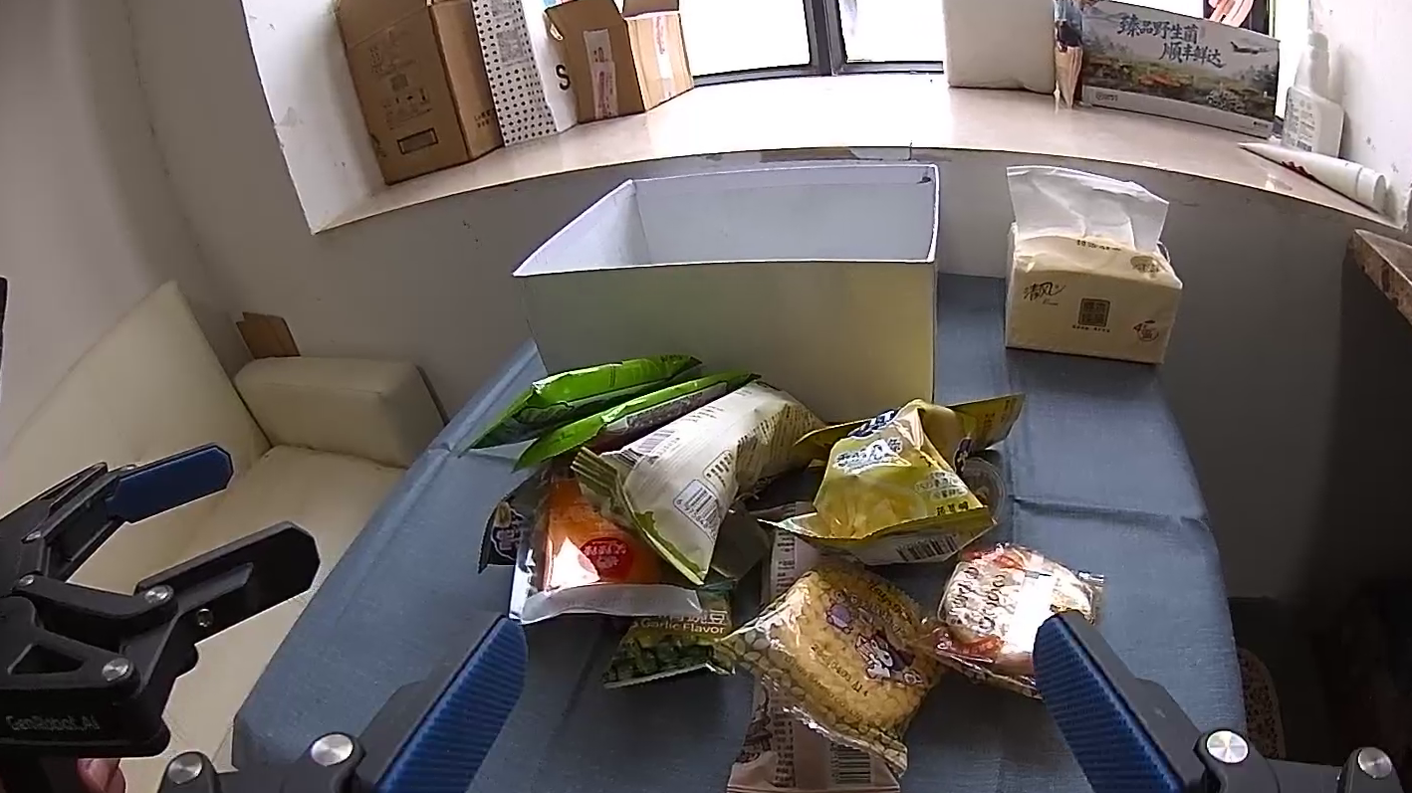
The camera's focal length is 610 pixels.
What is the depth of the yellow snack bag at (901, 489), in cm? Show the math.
Actual size ≈ 6.9 cm
Opposite edges: (896, 411), (907, 561)
Size in pixels = √((907 − 896)² + (561 − 411)²) = 150 px
Distance = focal length × actual size / size in pixels = 610 × 6.9 / 150 = 28.1 cm
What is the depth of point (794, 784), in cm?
22.9
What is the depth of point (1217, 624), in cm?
25.2
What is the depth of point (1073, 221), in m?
0.41
